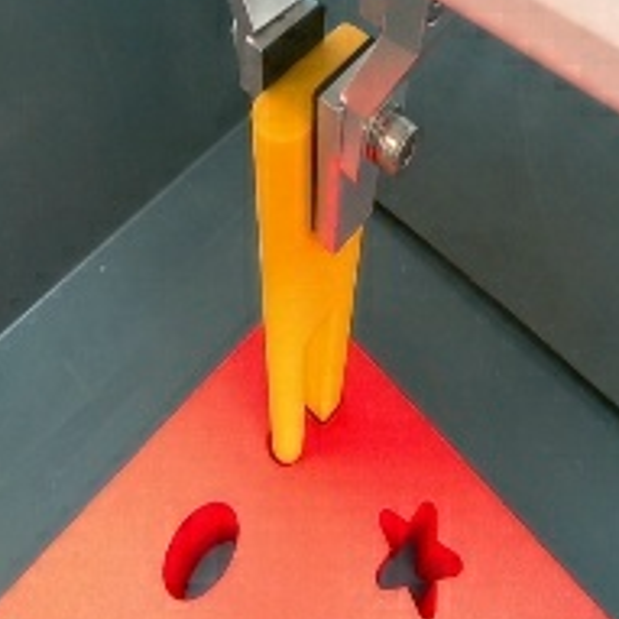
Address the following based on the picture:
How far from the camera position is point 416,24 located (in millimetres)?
100

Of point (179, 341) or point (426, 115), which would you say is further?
point (426, 115)

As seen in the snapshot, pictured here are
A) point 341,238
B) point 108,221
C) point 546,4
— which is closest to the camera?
point 546,4

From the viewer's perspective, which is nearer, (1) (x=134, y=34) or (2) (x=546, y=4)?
(2) (x=546, y=4)

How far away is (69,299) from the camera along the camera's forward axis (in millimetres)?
337

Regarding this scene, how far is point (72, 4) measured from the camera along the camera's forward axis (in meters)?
0.296

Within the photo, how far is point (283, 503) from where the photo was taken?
0.232 metres

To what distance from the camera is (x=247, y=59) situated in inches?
4.89

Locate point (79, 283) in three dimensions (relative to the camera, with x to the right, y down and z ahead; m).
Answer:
(-0.160, -0.014, 0.343)

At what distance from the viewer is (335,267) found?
0.171 meters

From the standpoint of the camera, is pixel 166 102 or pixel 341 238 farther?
pixel 166 102

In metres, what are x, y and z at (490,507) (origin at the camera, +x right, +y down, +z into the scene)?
(0.082, 0.067, 0.233)

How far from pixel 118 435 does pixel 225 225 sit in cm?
13.5

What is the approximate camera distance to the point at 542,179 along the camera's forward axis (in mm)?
312

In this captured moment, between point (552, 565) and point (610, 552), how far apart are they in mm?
76

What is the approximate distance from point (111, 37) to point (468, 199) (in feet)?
0.805

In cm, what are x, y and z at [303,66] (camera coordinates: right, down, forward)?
(-0.2, -4.8, 13.1)

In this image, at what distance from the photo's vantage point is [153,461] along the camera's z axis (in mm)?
238

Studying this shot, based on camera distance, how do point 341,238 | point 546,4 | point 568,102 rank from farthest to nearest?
point 568,102 > point 341,238 > point 546,4

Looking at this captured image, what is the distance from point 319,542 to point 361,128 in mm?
154

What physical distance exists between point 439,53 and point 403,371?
0.161m

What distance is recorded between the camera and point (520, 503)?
0.931 ft

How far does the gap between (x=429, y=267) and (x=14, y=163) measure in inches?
10.75
